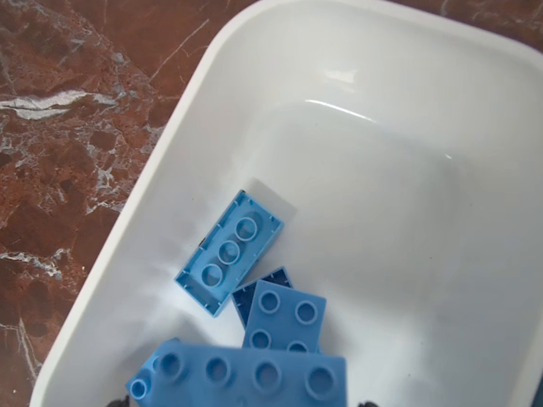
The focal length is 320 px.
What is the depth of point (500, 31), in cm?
19.3
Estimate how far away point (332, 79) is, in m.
0.175
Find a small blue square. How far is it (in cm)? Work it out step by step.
Location: (286, 322)
Edges: (249, 313), (320, 326)
Span in pixels = sqrt((320 - 249)**2 + (326 - 313)**2) = 72 px
Real span ~ 3.1 cm
Distance from the camera = focal length * real span / span in pixels = 320 * 3.1 / 72 = 13.8 cm
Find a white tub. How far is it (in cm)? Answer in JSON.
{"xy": [335, 5], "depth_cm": 14.2}
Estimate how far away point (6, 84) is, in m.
0.250
